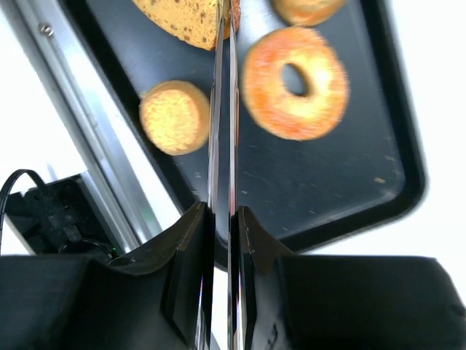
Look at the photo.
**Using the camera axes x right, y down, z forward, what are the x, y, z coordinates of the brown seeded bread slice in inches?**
(-1.4, -4.4, 7.9)

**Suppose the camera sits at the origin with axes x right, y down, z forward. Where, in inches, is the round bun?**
(-1.9, -2.0, 9.5)

